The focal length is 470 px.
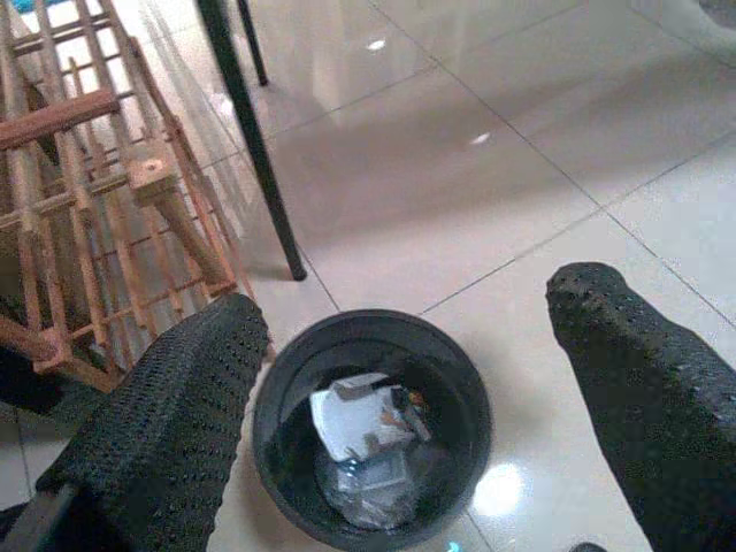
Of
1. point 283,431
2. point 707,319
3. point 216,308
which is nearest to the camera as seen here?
point 216,308

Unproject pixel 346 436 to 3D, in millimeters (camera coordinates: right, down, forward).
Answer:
(-27, 203, 591)

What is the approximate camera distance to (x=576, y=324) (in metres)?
0.09

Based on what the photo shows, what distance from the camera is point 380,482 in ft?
1.91

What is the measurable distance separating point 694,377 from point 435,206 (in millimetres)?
826

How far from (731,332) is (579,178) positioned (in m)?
0.36

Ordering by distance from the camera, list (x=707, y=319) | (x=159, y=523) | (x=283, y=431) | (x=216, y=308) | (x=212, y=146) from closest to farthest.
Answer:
(x=159, y=523) < (x=216, y=308) < (x=283, y=431) < (x=707, y=319) < (x=212, y=146)

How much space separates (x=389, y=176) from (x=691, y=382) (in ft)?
2.86

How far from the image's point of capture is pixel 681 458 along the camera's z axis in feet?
0.20

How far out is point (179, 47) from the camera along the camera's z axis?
113.0 centimetres

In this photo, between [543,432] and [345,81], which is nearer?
[543,432]

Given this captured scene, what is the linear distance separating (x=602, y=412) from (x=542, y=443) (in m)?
0.65

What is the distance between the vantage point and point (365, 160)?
3.047 ft

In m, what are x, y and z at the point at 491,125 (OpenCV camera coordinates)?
(0.254, -0.310, 0.955)

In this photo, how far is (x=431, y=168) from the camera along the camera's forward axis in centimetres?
91.2

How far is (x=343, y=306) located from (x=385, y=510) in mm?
326

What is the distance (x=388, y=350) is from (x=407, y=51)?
2.615ft

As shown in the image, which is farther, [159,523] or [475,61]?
[475,61]

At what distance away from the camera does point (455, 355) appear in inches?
19.49

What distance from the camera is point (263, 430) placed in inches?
18.80

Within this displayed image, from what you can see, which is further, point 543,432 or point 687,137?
point 687,137

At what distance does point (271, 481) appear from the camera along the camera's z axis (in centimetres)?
44.5

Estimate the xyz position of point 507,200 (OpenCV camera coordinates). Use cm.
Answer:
(26.1, -14.2, 87.0)
